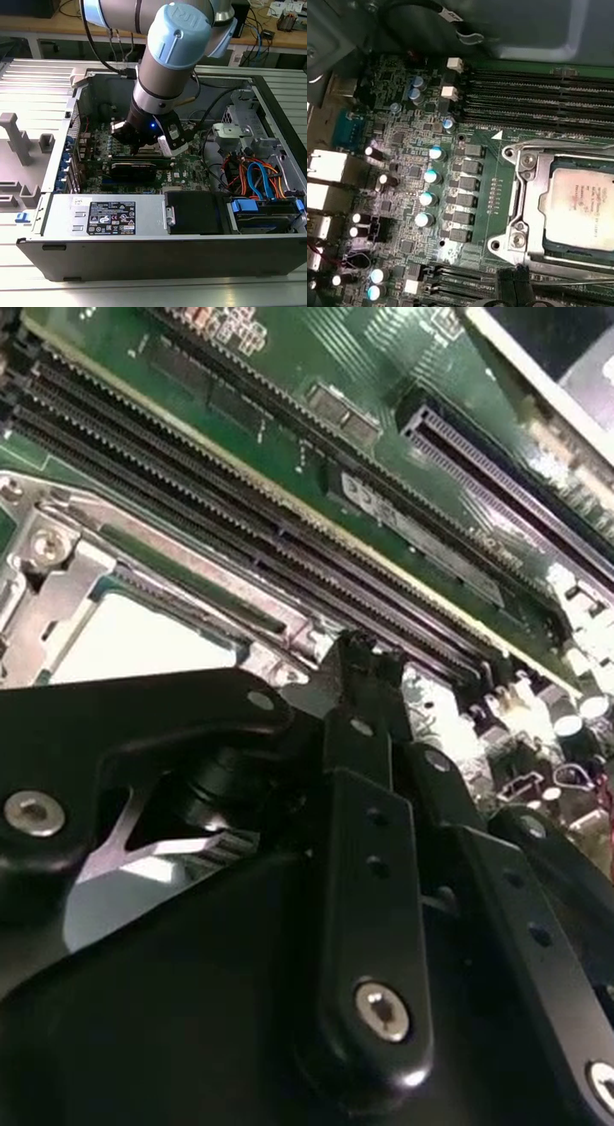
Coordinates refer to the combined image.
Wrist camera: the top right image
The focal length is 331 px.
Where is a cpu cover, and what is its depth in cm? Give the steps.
Pixel: (589, 154)
Edges: (581, 278), (596, 146)
Span in pixels = sqrt((596 - 581)**2 + (278 - 146)**2) = 133 px
Real span ~ 7.5 cm
Depth = focal length * real span / span in pixels = 331 * 7.5 / 133 = 18.7 cm
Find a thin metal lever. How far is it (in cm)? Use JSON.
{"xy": [612, 280], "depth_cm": 17.5}
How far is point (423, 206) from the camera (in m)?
0.20
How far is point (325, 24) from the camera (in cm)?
16.3
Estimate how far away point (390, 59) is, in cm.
23.7
